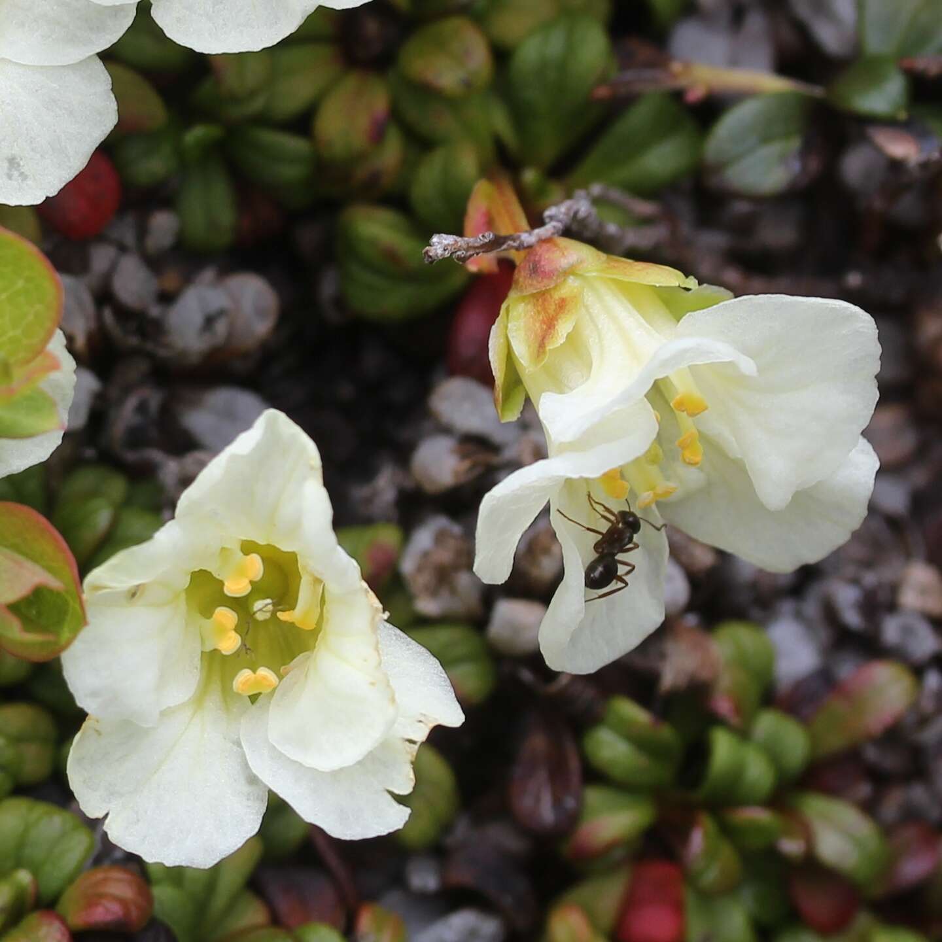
Width-wise, the white flower near (x=247, y=670) comes in at 1.8 cm.
A string stretched from the white flower near (x=247, y=670) to the flower petal near (x=776, y=528) would measure 2.4 cm.
The distance from the small rock near (x=442, y=571) to the green leaf near (x=557, y=85) is 2.5 cm.
